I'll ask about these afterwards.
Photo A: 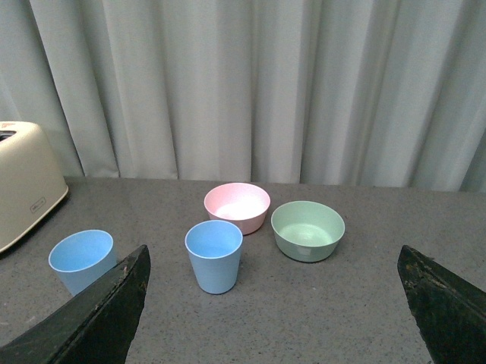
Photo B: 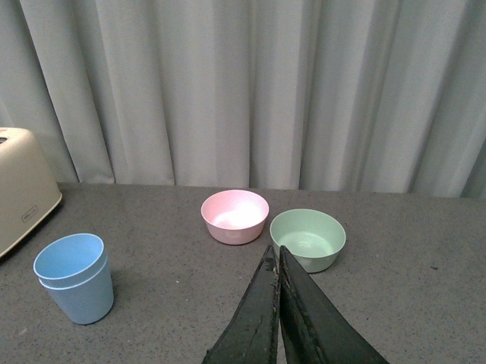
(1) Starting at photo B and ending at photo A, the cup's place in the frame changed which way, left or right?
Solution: Right.
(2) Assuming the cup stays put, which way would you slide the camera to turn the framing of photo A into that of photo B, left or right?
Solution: Right.
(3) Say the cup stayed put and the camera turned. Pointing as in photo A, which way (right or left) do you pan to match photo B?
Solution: Right.
